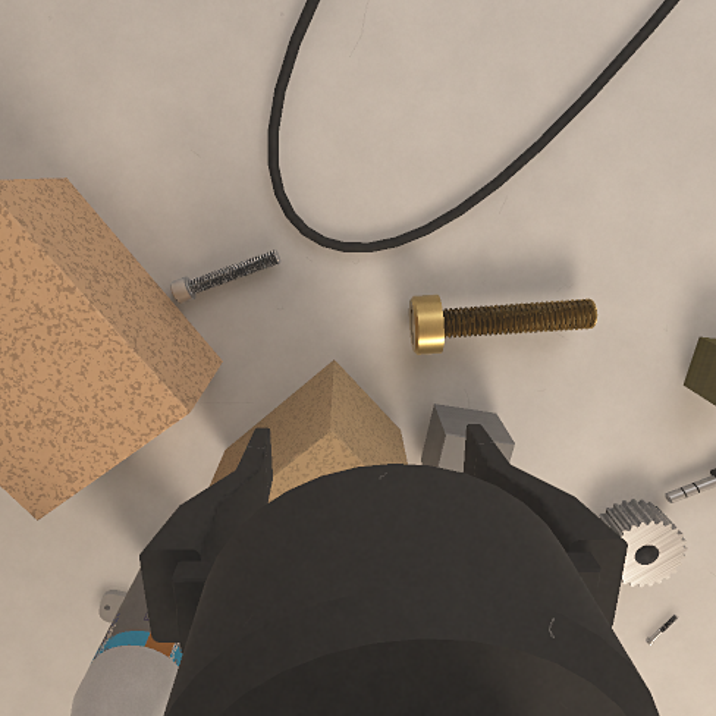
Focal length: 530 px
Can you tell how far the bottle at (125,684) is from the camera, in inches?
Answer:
That's 9 in.
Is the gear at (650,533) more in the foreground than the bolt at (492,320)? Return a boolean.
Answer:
False
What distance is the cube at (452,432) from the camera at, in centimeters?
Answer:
The depth is 27 cm.
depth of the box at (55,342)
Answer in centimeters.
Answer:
It's roughly 22 cm from the lens.
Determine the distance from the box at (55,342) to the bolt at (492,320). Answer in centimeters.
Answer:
20 cm or so.
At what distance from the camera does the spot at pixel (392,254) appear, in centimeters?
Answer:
It's roughly 28 cm from the lens.
